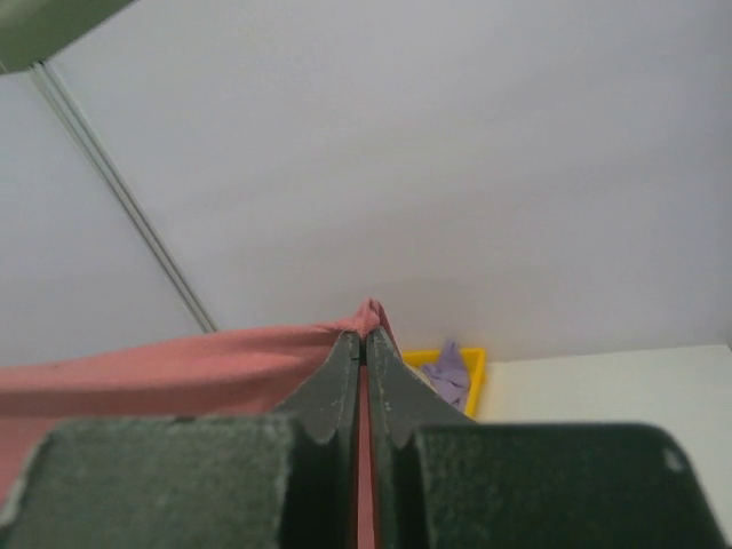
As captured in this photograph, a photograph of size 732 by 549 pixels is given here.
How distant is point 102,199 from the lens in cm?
100.3

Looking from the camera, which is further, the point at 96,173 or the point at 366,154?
the point at 96,173

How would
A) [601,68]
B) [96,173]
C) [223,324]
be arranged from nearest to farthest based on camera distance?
[601,68] < [96,173] < [223,324]

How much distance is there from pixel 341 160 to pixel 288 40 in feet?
0.727

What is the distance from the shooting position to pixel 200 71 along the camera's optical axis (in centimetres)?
83.1

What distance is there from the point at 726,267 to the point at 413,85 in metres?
0.613

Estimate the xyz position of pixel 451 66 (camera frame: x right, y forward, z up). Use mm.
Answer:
(134, 698, 343)

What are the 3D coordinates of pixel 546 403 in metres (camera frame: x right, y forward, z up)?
(0.347, 0.857, -0.233)

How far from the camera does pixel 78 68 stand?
2.975ft

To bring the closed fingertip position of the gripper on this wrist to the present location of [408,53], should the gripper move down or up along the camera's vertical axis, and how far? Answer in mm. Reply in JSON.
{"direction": "up", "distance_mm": 386}

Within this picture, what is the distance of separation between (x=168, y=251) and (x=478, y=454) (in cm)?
121.3

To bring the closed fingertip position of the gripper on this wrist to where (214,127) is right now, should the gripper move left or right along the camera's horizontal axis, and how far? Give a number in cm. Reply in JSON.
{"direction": "left", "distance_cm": 30.6}

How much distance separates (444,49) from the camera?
0.687m

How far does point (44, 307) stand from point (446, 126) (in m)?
0.844

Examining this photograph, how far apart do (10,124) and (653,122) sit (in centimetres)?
114.3

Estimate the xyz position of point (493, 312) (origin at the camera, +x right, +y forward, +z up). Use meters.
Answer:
(0.267, 0.936, -0.063)

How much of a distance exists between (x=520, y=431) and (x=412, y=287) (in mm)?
937

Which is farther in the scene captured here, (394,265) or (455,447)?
(394,265)

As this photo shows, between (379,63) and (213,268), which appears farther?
(213,268)

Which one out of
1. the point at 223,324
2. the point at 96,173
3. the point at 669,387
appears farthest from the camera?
the point at 223,324

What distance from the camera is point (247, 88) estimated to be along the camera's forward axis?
2.700 ft

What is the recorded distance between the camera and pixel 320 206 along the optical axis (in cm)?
91.8

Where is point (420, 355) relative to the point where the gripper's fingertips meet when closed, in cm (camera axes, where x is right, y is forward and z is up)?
(12.6, 89.2, -15.1)

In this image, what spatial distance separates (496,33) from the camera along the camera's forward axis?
0.654 meters

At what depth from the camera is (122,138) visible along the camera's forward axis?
97.7 cm

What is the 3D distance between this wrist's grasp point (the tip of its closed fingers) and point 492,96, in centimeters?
67.1

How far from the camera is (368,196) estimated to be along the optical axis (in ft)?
2.862
